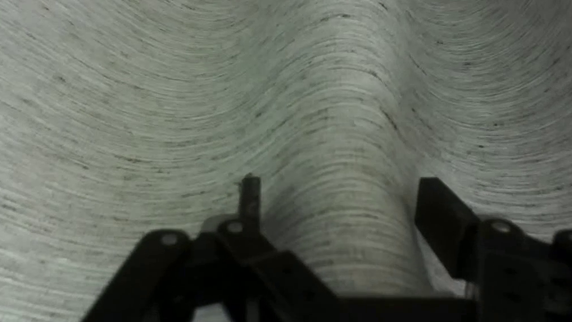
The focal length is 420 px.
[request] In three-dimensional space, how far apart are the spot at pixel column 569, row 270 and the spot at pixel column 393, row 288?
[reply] 4.8 centimetres
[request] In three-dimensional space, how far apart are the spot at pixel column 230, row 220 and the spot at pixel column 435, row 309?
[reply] 6.0 centimetres
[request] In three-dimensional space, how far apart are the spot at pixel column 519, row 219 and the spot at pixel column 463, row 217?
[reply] 8.1 centimetres
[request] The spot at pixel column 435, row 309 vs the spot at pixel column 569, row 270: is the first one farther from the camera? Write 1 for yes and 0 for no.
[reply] 0
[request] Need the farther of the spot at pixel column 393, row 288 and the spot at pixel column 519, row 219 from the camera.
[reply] the spot at pixel column 519, row 219
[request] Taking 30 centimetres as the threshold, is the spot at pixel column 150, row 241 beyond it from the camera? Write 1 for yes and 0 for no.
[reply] 0
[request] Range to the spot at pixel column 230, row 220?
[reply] 12.5 centimetres
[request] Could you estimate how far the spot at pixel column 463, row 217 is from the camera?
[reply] 13.5 centimetres
